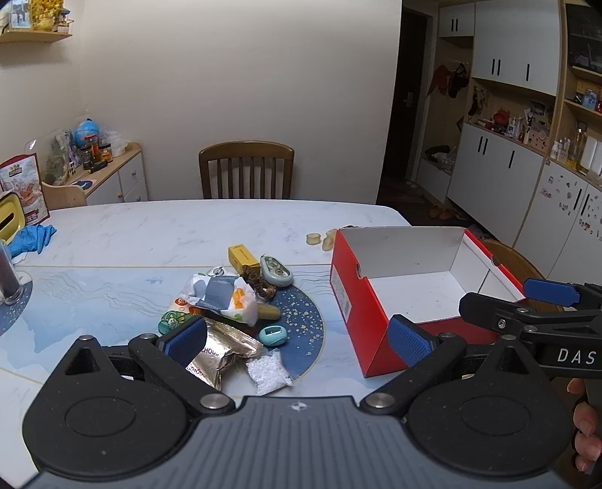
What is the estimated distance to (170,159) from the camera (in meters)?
1.291

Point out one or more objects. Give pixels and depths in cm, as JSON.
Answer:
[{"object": "teal oval gadget", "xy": [273, 336], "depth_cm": 38.1}, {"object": "grey-green oval case", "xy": [277, 272], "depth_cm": 49.6}, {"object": "white wrapper", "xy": [220, 297], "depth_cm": 37.7}, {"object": "blue placemat", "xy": [305, 320], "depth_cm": 43.4}, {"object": "wooden chair", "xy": [247, 169], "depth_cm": 135.8}, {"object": "yellow box", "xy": [243, 258], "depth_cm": 50.5}]

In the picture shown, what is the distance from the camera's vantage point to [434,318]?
17.46 inches

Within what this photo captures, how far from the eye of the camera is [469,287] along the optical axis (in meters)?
0.490

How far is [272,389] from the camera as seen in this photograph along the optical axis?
12.63 inches

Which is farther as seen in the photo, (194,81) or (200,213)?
(194,81)

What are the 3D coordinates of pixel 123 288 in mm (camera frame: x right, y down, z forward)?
(-326, 71, 451)

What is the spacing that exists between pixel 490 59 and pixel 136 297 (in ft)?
9.300

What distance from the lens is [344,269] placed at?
16.81 inches

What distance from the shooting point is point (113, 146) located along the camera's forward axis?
1063 mm

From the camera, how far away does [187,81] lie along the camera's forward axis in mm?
1088

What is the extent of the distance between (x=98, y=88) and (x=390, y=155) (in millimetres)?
2989

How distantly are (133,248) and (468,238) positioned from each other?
0.712 meters

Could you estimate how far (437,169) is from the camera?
2.694 meters

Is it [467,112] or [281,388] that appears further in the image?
[467,112]

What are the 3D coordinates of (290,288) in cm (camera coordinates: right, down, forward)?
(-1.4, 6.7, 49.6)

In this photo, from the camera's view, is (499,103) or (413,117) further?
(413,117)

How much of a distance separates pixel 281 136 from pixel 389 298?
1097 mm
